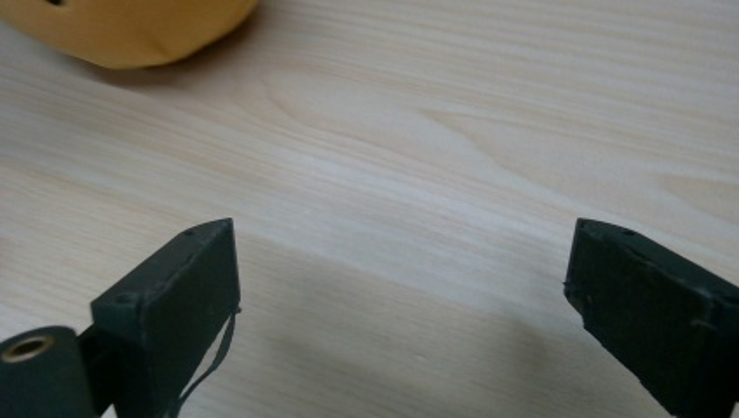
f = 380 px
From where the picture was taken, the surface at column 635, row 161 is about 14 cm away.
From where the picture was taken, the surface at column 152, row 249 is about 12 cm away.
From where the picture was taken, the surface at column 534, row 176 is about 14 cm away.
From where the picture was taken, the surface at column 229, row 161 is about 14 cm away.
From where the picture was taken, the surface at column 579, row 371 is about 10 cm away.
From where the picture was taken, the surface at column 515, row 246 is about 12 cm away.
